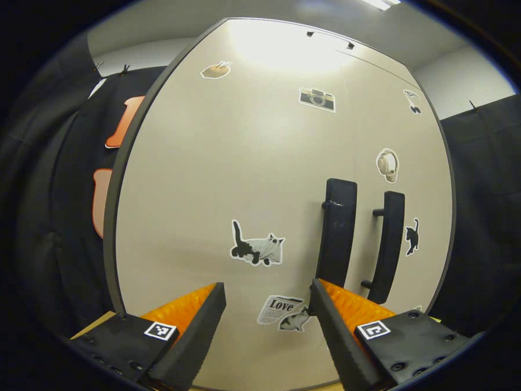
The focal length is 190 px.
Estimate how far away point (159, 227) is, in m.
0.168
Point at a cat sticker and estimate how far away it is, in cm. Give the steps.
Pixel: (257, 251)
Opposite edges: (233, 239), (282, 255)
Apparent size = sqrt((282 - 233)^2 + (255 - 239)^2) = 52 px
Real size: about 5.3 cm
Depth = focal length * real size / apparent size = 190 * 5.3 / 52 = 19.4 cm
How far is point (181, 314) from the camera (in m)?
0.085
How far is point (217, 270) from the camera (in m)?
0.173
